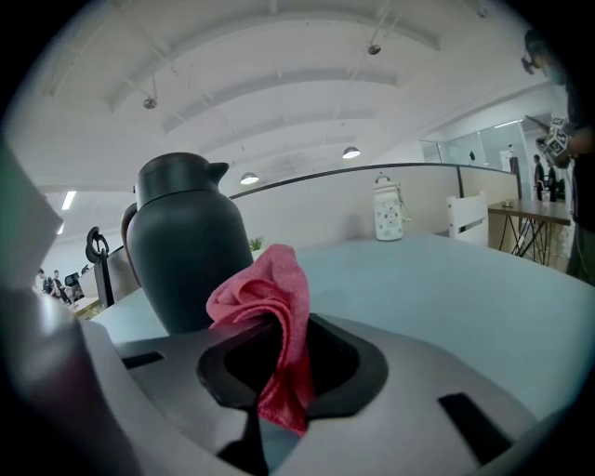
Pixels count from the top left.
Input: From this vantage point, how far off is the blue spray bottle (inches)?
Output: blue spray bottle not visible
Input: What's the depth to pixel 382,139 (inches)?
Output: 137.2 inches
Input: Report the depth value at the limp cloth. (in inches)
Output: 3.8 inches
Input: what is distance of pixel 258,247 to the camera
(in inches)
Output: 17.6 inches
